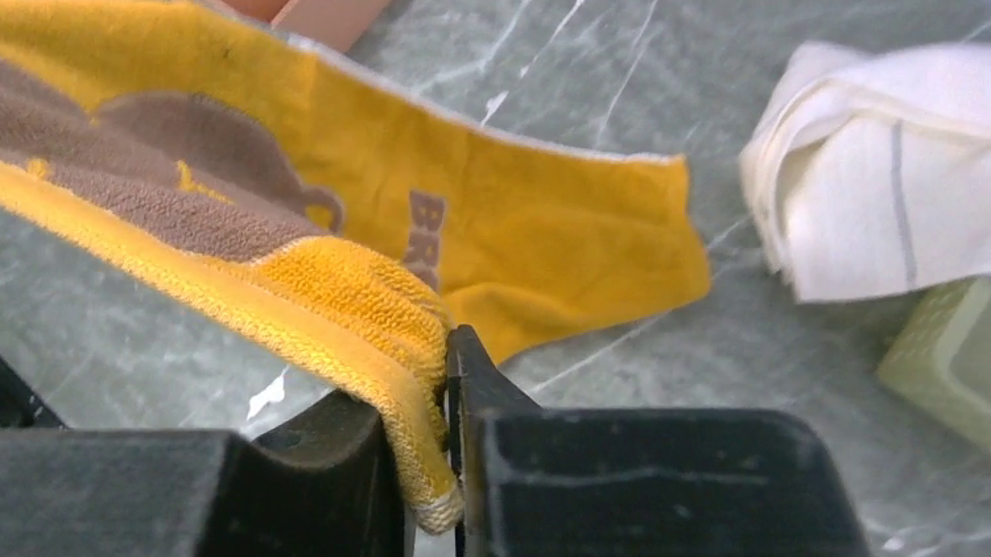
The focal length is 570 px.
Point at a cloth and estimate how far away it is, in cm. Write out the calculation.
Position in the image: (875, 156)
Opposite edges: (874, 56), (874, 296)
Span in pixels = 296 - 56 = 240 px
True span ≈ 15.3 cm
Distance = focal length × true span / span in pixels = 570 × 15.3 / 240 = 36.3 cm
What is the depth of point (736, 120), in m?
0.441
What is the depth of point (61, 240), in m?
0.491
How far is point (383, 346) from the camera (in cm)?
11.6
